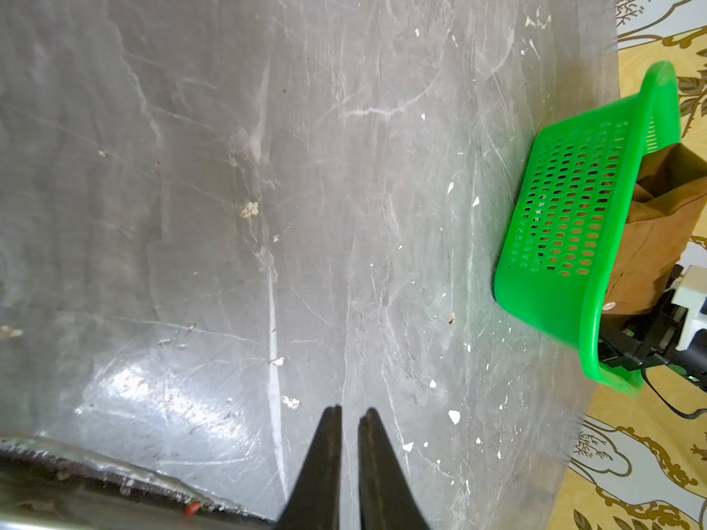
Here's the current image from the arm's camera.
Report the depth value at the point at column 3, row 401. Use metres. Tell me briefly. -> Roughly 0.103 metres from the viewpoint.
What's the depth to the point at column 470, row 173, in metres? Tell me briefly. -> It's 0.263 metres away.
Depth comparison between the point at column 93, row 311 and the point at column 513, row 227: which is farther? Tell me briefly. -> That's the point at column 513, row 227.
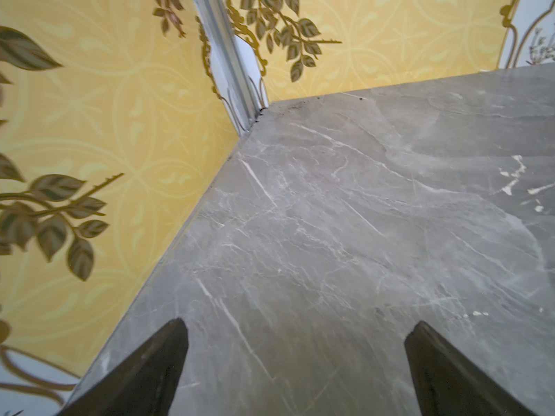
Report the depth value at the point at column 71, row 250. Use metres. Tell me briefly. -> Roughly 0.259 metres from the viewpoint.
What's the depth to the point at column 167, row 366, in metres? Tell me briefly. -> It's 0.092 metres away.
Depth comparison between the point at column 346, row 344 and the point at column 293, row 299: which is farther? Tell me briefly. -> That's the point at column 293, row 299.
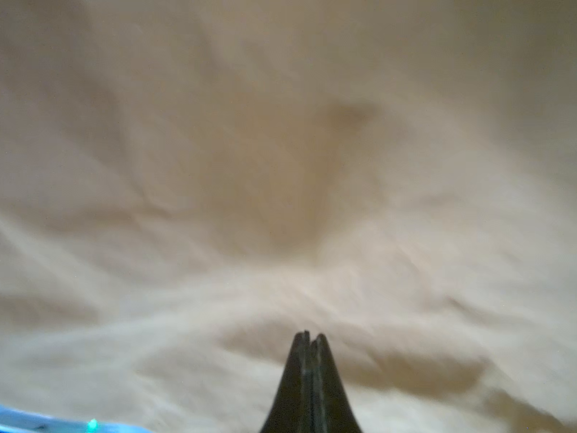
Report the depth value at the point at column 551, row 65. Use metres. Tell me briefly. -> Roughly 0.074 metres from the viewpoint.
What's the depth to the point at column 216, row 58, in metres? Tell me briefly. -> It's 0.076 metres away.
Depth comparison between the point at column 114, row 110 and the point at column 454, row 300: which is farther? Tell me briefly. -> That's the point at column 454, row 300.
